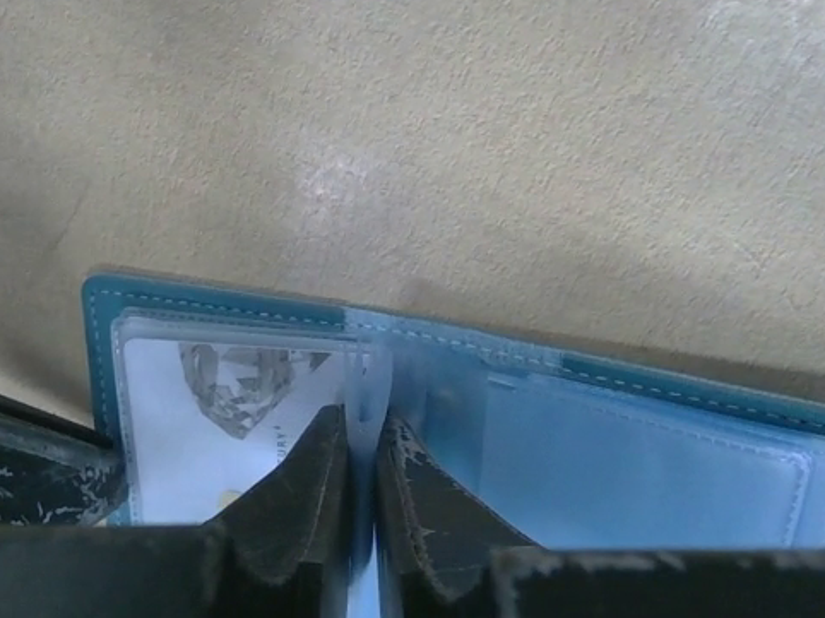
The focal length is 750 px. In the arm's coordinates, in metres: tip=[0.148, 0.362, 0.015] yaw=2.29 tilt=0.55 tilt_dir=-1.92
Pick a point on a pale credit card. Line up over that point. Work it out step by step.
Pale credit card: at (207, 401)
Going straight down, the gripper lands at: (374, 414)
Gap right in the image: about -0.033 m
Gap up in the image: about 0.003 m
Image right, in the arm's axes = (cos(yaw), sin(yaw)) = (cos(2.29), sin(2.29)) = (-0.659, 0.752)
Image up, in the arm's axes = (-sin(yaw), cos(yaw)) = (-0.752, -0.659)
Move = gap right * image right + gap up * image up = -0.033 * (-0.659, 0.752) + 0.003 * (-0.752, -0.659) = (0.019, -0.027) m
Target = tip + move = (0.148, 0.362) + (0.019, -0.027) = (0.167, 0.335) m
Distance to move = sqrt(0.019^2 + (-0.027)^2) = 0.033 m
Lined up before moving (within 0.02 m)? 0.033 >= 0.02, so no
